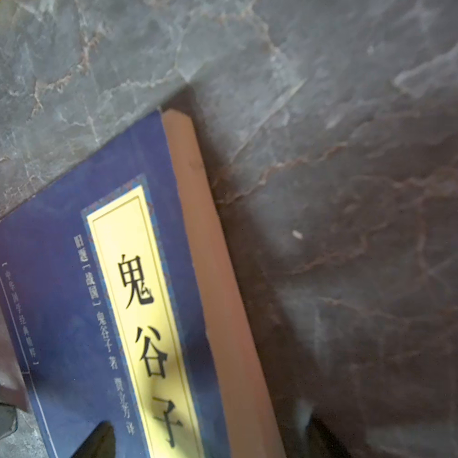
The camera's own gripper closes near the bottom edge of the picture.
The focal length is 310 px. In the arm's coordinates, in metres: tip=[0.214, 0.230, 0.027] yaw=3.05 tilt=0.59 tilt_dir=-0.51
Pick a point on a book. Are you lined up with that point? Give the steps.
Book: at (110, 268)
Where the gripper would land: (200, 442)
Gap right in the image ≈ -0.034 m
Gap up in the image ≈ 0.047 m
Image right, in the arm's axes = (cos(yaw), sin(yaw)) = (cos(3.05), sin(3.05)) = (-0.996, 0.091)
Image up, in the arm's axes = (-sin(yaw), cos(yaw)) = (-0.091, -0.996)
Move = gap right · image right + gap up · image up = -0.034 · (-0.996, 0.091) + 0.047 · (-0.091, -0.996) = (0.030, -0.050) m
New position = tip + move = (0.214, 0.230) + (0.030, -0.050) = (0.244, 0.180) m
Distance to move = √(0.030² + (-0.050)²) = 0.058 m
Lined up (within 0.02 m)? 0.058 ≥ 0.02, so no
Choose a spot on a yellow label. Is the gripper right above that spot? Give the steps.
Yellow label: at (119, 223)
Where the gripper would land: (200, 442)
Gap right in the image ≈ -0.030 m
Gap up in the image ≈ 0.062 m
Image right, in the arm's axes = (cos(yaw), sin(yaw)) = (cos(3.05), sin(3.05)) = (-0.996, 0.091)
Image up, in the arm's axes = (-sin(yaw), cos(yaw)) = (-0.091, -0.996)
Move = gap right · image right + gap up · image up = -0.030 · (-0.996, 0.091) + 0.062 · (-0.091, -0.996) = (0.024, -0.064) m
New position = tip + move = (0.214, 0.230) + (0.024, -0.064) = (0.238, 0.166) m
Distance to move = √(0.024² + (-0.064)²) = 0.068 m
Lined up (within 0.02 m)? 0.068 ≥ 0.02, so no
